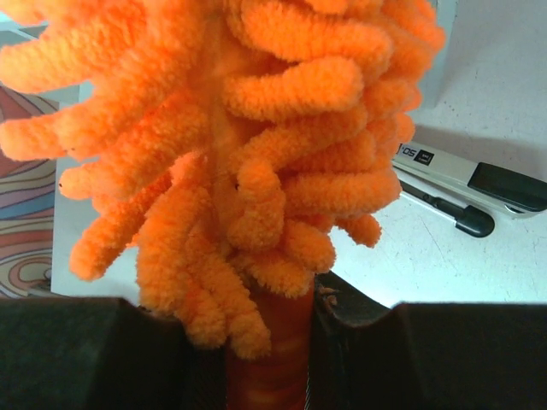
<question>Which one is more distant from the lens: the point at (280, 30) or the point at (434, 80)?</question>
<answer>The point at (434, 80).</answer>
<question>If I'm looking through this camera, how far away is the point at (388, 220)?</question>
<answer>Roughly 0.388 meters.</answer>
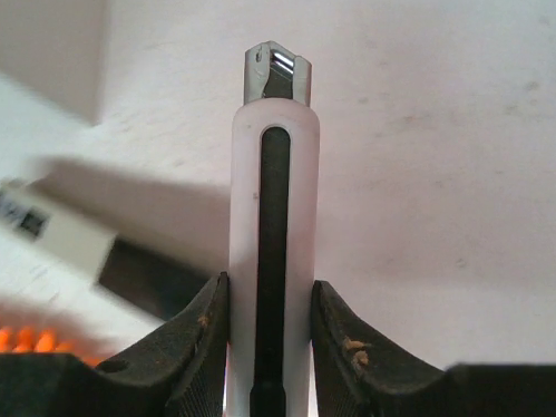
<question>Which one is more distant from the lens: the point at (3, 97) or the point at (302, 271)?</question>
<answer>The point at (3, 97).</answer>
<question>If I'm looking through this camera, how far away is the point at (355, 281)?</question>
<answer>Roughly 0.227 meters.</answer>
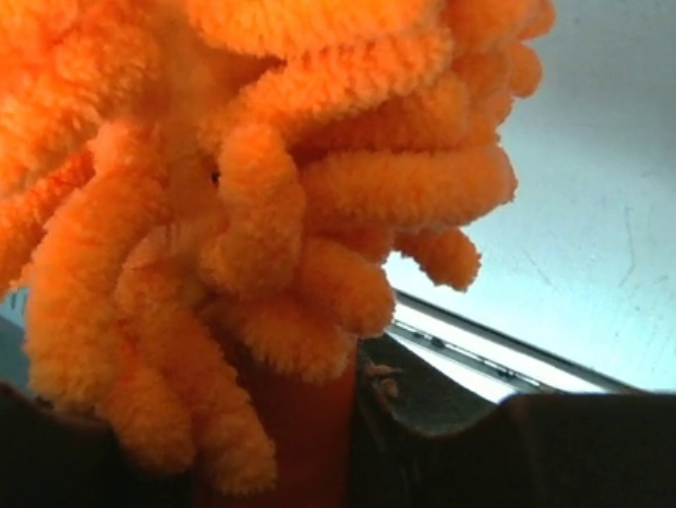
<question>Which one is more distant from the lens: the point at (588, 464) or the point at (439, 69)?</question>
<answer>The point at (439, 69).</answer>
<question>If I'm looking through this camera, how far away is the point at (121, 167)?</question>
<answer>Roughly 0.067 meters.</answer>
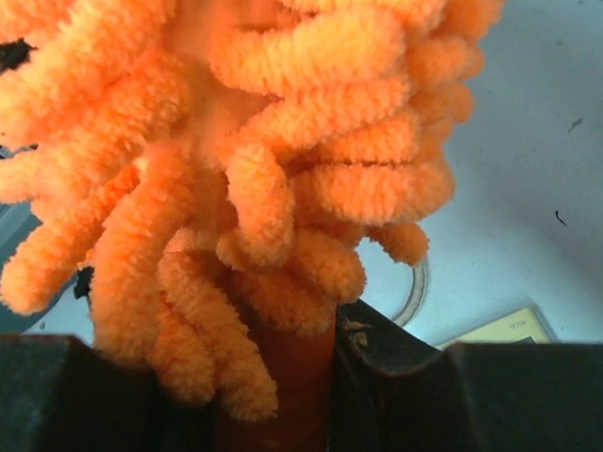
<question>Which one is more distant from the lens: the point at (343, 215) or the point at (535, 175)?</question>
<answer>The point at (535, 175).</answer>
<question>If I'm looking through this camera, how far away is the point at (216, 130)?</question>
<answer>Roughly 0.068 meters.</answer>
